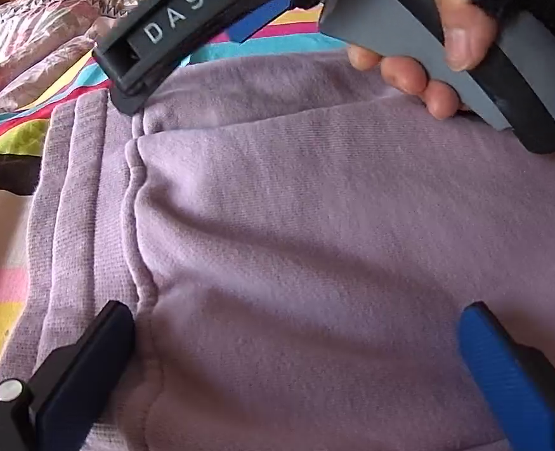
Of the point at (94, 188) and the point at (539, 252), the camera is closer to the point at (539, 252).
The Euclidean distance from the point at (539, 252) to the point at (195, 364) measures 4.6 inches.
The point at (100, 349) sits 3.4 inches from the camera.
